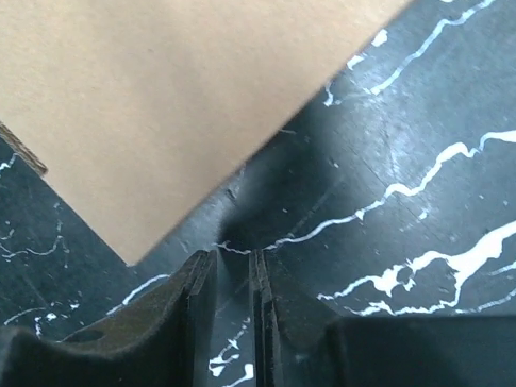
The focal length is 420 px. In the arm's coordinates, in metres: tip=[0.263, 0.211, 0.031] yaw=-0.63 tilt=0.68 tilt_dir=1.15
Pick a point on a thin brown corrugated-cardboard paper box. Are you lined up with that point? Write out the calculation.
Thin brown corrugated-cardboard paper box: at (142, 70)
Where the gripper would land if lowered vertically: (238, 243)
Offset right in the picture ~ -0.022 m
Offset up in the picture ~ 0.062 m
Picture right, in the arm's axes = (cos(yaw), sin(yaw)) = (cos(-0.63), sin(-0.63)) = (0.808, -0.589)
Picture up, in the arm's axes = (-sin(yaw), cos(yaw)) = (0.589, 0.808)
Move = offset right * picture right + offset up * picture up = -0.022 * (0.808, -0.589) + 0.062 * (0.589, 0.808) = (0.019, 0.063) m
Goal = tip + move = (0.263, 0.211) + (0.019, 0.063) = (0.282, 0.274) m
Distance to move = sqrt(0.019**2 + 0.063**2) = 0.066 m
Lined up (within 0.02 m)? 0.066 >= 0.02, so no
